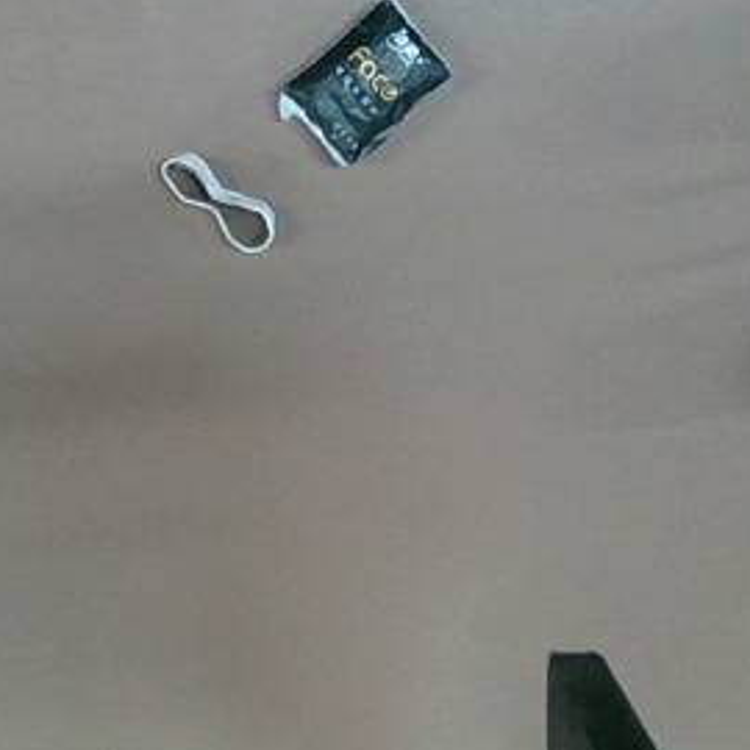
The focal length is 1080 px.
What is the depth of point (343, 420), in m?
0.625
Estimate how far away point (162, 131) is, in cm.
58.7
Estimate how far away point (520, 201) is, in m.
0.592
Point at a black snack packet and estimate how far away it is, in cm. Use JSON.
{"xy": [373, 73], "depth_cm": 55.6}
